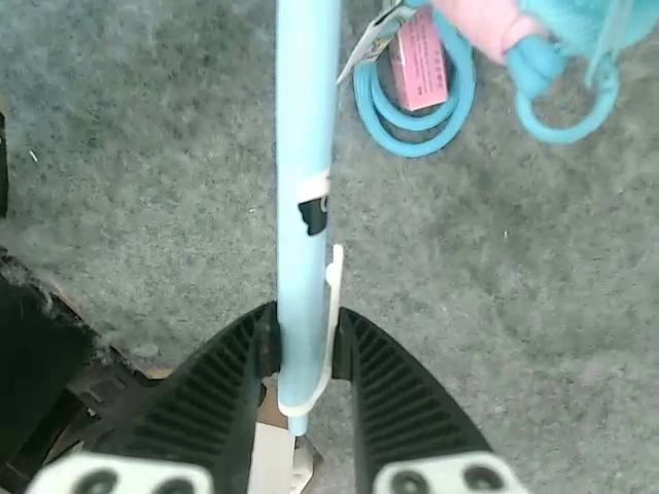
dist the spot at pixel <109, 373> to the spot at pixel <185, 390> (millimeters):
182
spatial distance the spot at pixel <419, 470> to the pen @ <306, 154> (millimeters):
63
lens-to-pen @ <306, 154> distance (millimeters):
97
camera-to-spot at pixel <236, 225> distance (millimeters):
214
